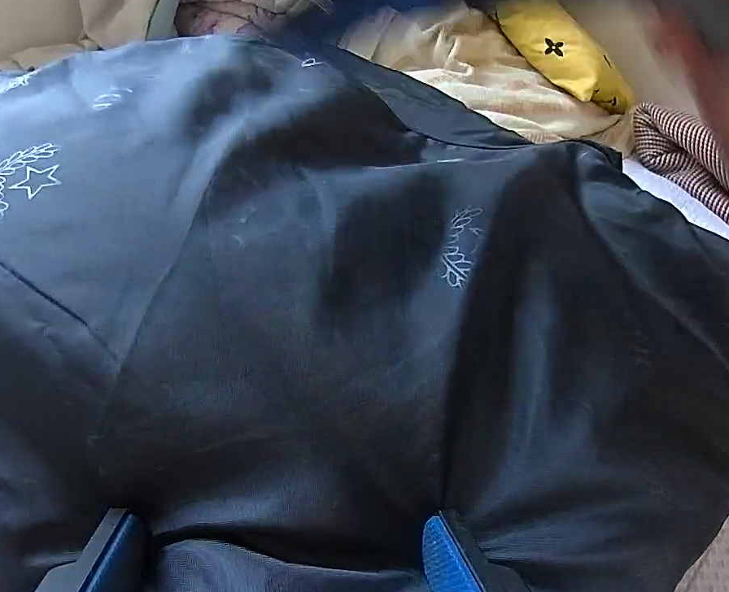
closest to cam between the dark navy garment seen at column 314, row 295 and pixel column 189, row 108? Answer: the dark navy garment seen at column 314, row 295
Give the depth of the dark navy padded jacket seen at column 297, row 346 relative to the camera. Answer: roughly 4.2 inches
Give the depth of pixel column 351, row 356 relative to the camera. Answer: roughly 4.3 inches
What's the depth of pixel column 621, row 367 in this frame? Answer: roughly 4.5 inches
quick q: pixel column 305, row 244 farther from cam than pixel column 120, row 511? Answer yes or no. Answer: yes
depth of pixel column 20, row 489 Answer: roughly 3.5 inches
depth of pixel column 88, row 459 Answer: roughly 3.7 inches
